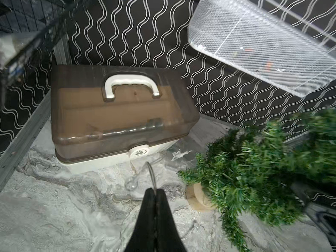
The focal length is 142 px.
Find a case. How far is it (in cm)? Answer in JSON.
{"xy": [119, 112], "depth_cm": 28.5}
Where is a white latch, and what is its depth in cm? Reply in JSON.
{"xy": [139, 152], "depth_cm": 33.4}
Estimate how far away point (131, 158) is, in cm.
34.3
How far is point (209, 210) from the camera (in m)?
0.466
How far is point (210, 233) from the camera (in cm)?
43.0
